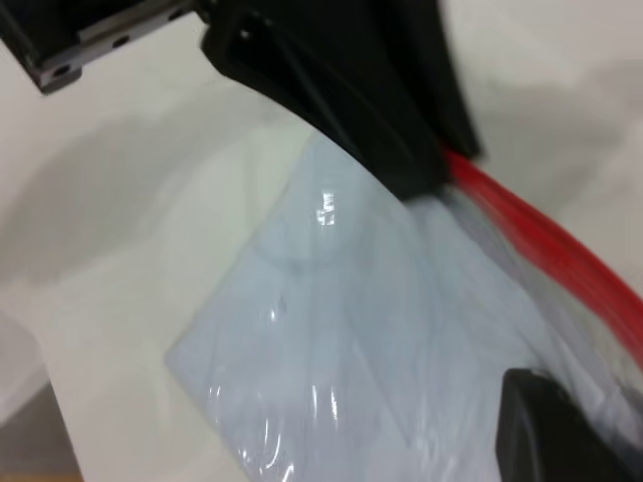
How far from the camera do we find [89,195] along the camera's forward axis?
1.576ft

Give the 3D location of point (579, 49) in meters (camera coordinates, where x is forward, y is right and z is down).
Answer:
(0.329, 0.140, -0.105)

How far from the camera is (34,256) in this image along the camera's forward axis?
0.488 meters

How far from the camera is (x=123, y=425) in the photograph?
0.397 meters

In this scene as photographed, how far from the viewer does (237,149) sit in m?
0.425

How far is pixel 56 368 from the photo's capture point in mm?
441

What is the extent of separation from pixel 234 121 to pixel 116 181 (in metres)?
0.110

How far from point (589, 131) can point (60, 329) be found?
1.225 feet

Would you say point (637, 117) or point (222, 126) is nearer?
point (637, 117)

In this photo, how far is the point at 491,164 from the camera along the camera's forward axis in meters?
0.333

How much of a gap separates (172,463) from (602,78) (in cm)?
32.4

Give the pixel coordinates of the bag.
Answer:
(342, 341)

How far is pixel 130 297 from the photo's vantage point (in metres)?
0.429

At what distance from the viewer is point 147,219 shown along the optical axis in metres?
0.445

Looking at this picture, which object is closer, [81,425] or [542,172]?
[542,172]

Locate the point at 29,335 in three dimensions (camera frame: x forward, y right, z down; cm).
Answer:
(46.4, -21.5, 6.8)

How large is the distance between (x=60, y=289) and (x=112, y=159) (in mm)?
108
